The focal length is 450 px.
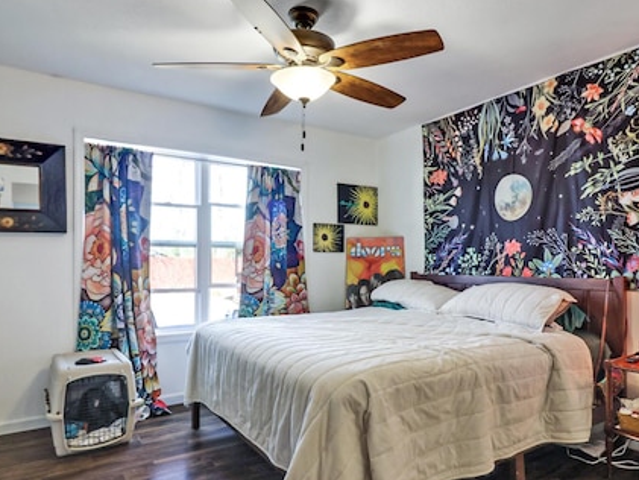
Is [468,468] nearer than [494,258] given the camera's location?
Yes

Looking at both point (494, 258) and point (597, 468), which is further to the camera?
point (494, 258)

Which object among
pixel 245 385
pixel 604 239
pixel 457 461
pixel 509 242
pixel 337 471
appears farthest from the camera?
pixel 509 242

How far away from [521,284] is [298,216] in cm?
211

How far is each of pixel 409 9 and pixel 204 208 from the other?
2.40 metres

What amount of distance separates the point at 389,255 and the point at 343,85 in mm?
2253

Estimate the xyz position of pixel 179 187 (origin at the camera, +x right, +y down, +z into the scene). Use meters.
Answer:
(-1.18, -0.44, 3.94)

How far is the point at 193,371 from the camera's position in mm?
3019

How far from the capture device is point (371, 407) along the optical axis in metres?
1.62

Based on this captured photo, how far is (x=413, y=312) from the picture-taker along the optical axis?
3467 millimetres

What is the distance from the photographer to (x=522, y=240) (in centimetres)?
326

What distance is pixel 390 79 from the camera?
318 cm

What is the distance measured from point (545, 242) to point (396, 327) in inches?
50.5

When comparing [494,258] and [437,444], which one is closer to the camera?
[437,444]

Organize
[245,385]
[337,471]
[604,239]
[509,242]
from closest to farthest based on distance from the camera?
[337,471]
[245,385]
[604,239]
[509,242]

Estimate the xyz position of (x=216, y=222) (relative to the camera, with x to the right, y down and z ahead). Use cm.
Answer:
(-90, -15, 405)

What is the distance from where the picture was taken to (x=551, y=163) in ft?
10.1

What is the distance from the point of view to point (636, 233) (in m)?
2.58

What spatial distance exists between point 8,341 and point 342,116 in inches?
119

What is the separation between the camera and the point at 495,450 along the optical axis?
196 cm

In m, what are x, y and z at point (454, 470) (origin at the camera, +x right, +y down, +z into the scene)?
(0.58, 0.98, 1.82)

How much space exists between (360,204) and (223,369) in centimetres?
251

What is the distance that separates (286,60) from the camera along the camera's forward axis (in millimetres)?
2190
